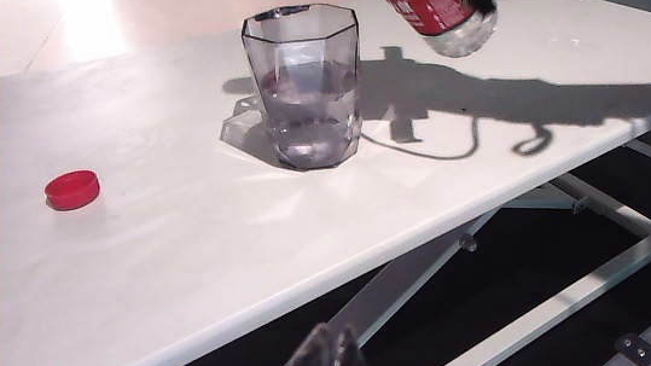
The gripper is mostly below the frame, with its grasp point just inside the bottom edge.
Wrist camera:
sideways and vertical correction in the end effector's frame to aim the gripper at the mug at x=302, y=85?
Left: 0.051 metres, then down: 0.074 metres.
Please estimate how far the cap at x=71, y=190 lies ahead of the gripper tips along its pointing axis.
About 0.243 metres.
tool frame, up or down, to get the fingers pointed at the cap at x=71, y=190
Down.
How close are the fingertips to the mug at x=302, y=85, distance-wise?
About 0.287 metres.
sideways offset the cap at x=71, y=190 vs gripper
Left: 0.208 metres.
